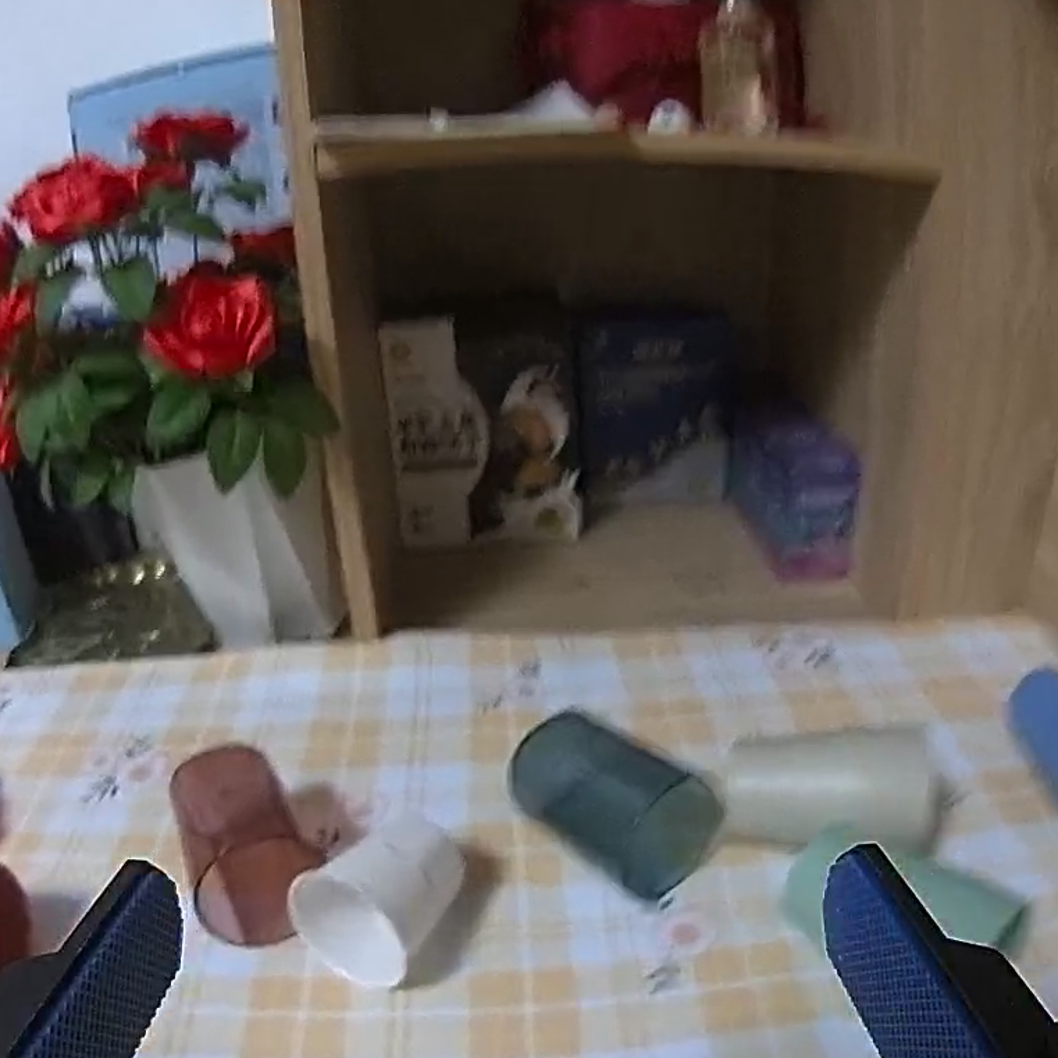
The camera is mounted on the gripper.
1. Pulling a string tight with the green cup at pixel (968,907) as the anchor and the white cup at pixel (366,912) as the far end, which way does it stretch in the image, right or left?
left
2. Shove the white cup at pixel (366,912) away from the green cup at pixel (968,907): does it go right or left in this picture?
left
